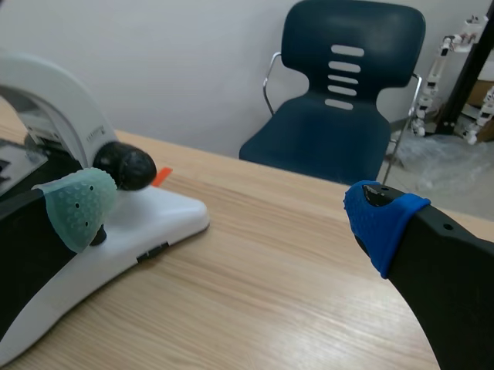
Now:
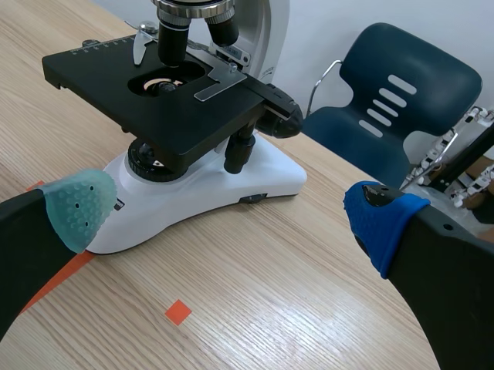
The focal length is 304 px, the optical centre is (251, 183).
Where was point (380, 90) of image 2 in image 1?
[330, 64]
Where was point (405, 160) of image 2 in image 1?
[384, 123]
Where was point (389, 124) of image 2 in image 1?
[354, 93]
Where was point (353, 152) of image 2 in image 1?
[325, 135]
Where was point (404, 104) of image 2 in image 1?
[358, 69]
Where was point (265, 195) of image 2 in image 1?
[166, 244]
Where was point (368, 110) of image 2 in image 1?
[329, 87]
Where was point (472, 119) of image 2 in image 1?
[447, 50]
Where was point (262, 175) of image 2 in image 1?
[149, 227]
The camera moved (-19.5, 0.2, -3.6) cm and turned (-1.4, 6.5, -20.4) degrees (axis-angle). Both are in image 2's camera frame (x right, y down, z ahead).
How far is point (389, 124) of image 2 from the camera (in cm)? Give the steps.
Match in image 1: (354, 93)
Lens distortion: small
With the camera's turn undone = (354, 93) rotated by (1.4, -6.5, 20.4) degrees = (343, 123)
Parallax in x = 343 - 389 = -46 px
Pixels from centre = 343 - 251 = 92 px
Depth = (focal length × move right - pixels from centre × move ahead) / parallax = (304 × (-19.5) - 92 × (-3.6)) / (-46) = (-5928 - (-331.2)) / (-46) = -5596.8 / (-46) = 121.7 cm
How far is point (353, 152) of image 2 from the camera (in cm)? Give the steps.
Match in image 1: (325, 135)
Lens distortion: small
With the camera's turn undone = (325, 135) rotated by (1.4, -6.5, 20.4) degrees = (303, 151)
Parallax in x = 303 - 353 = -50 px
Pixels from centre = 303 - 251 = 52 px
Depth = (focal length × move right - pixels from centre × move ahead) / parallax = (304 × (-19.5) - 52 × (-3.6)) / (-50) = (-5928 - (-187.2)) / (-50) = -5740.8 / (-50) = 114.8 cm
